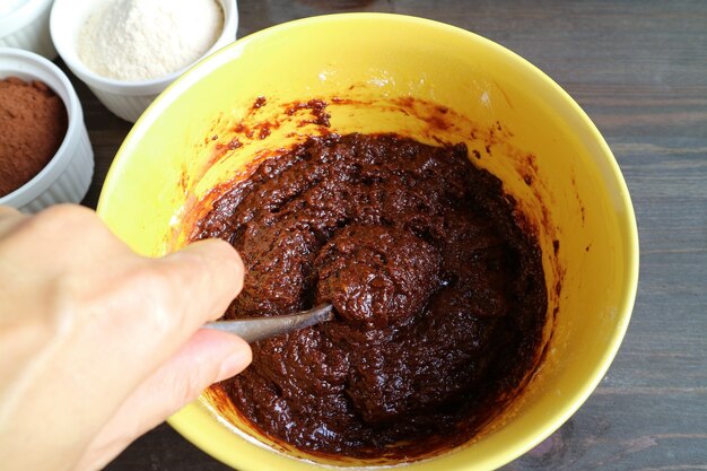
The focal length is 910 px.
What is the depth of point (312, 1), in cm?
50.5
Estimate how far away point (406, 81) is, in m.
0.395
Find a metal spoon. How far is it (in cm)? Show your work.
Position in the image: (273, 323)
Edges: (204, 326), (333, 314)
Span in pixels = √((333 − 204)² + (326 − 314)²) = 130 px
Real span ≈ 4.8 cm
Depth = focal length × real span / span in pixels = 910 × 4.8 / 130 = 33.6 cm
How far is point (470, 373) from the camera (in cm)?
37.4
